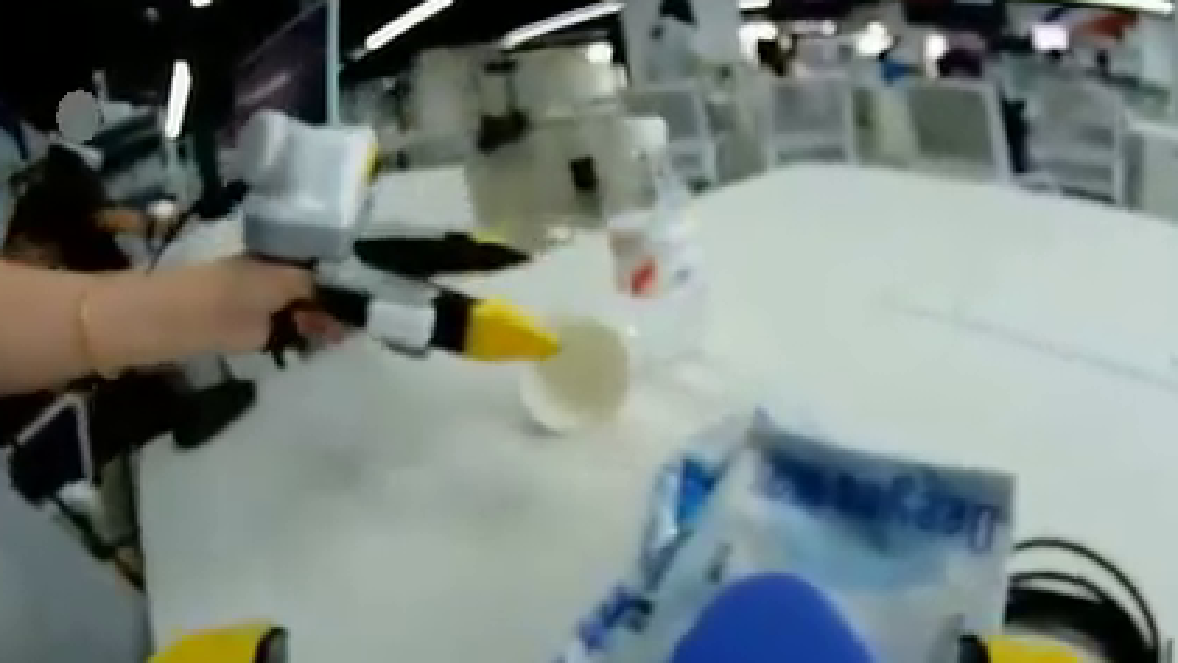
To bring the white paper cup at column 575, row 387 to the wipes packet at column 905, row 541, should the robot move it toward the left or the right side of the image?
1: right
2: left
1
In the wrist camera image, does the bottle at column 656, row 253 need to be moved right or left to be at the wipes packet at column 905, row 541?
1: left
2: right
2
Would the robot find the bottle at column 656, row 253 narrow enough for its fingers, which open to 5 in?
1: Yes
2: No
1
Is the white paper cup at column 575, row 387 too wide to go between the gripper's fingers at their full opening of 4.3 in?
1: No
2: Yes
1
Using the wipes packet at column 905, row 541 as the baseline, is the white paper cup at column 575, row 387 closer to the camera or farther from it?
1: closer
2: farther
2
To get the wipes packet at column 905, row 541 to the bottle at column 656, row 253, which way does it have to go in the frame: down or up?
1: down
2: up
2
